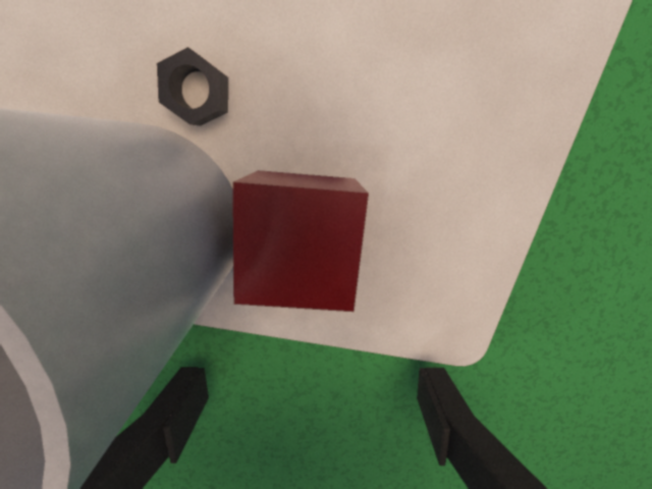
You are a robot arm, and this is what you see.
**Would you say the spot at 540,214 sits under 30 cm away from the camera? (Y/N)**
Y.

**Would the nut seen at 173,87 be more than 5 cm from the camera in this shot? (Y/N)**
Y.

**Which of the block seen at 297,240 or the mug seen at 96,280 is the shorter distance from the camera? Use a full sentence.**
Comparing how far the block seen at 297,240 and the mug seen at 96,280 are from the camera, the nearer is the mug.

**I'd like the distance from the camera to the spot at 481,363. (in centimetres) Use a full sentence.**
From where the picture was taken, the spot at 481,363 is about 14.9 cm away.

**Roughly how far is the block seen at 297,240 from the mug seen at 96,280 in the actual scene (centimetres)? Use a full sentence.**
The segment joining the block seen at 297,240 and the mug seen at 96,280 has a length of 5.0 cm.

